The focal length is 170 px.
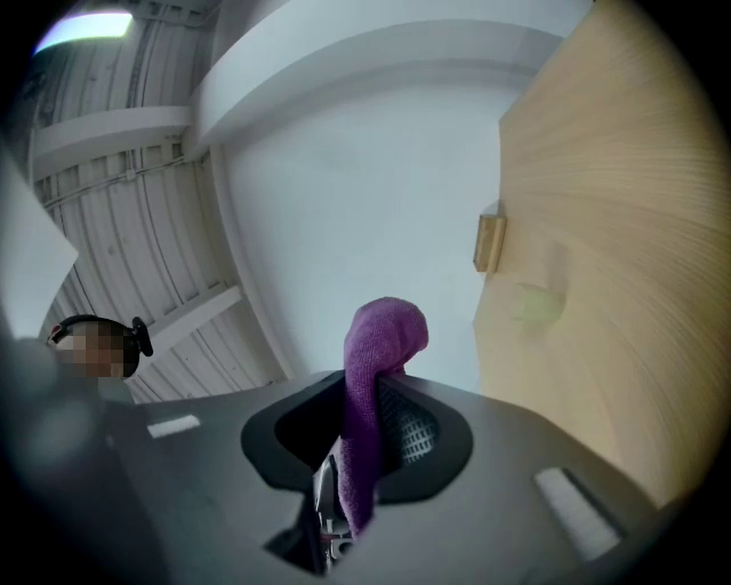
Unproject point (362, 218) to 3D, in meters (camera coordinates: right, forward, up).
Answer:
(-0.011, 0.791, 0.316)

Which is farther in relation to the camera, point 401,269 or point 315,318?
point 315,318

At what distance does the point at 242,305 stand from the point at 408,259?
58.12 inches

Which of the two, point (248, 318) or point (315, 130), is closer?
point (315, 130)

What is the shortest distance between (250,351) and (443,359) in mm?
1888

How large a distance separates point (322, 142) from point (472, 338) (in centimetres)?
128.5

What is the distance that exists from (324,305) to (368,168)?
2.769 feet

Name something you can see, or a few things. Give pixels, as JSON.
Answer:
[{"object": "purple cloth", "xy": [377, 344]}]

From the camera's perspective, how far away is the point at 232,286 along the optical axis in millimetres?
1275

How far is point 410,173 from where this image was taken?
62.9 centimetres

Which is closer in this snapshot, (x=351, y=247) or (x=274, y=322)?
(x=351, y=247)

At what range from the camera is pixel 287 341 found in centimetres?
153.5

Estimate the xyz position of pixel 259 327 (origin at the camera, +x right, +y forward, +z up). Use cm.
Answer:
(-96.6, 142.8, -38.7)

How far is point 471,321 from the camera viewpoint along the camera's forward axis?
0.822m

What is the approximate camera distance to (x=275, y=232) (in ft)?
3.306

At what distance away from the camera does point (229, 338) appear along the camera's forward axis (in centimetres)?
139.8

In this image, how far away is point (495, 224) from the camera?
50.8 cm

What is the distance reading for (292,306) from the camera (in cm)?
126.4
